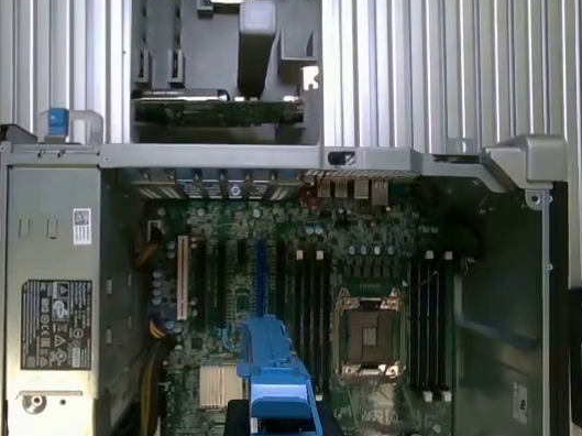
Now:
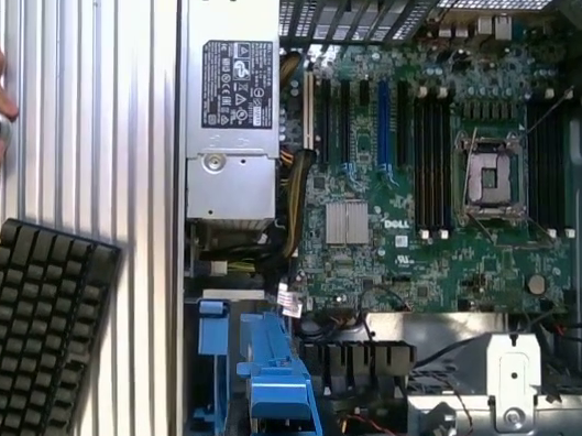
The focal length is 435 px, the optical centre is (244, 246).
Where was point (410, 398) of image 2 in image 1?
out of view
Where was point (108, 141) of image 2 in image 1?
out of view
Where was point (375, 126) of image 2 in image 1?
[254, 284]
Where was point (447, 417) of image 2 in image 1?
out of view
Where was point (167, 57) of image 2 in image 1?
hidden
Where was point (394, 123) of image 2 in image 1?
[274, 281]
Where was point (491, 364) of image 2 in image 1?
out of view
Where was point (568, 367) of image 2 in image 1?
out of view
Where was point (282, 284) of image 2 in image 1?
out of view
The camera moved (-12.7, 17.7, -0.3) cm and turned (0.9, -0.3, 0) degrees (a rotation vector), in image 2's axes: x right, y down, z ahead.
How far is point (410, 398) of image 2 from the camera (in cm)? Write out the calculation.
In image 1: out of view, so can't triangulate
Depth ~ 37.5 cm
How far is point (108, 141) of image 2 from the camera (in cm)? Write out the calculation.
In image 1: out of view, so can't triangulate
Depth ~ 47.3 cm
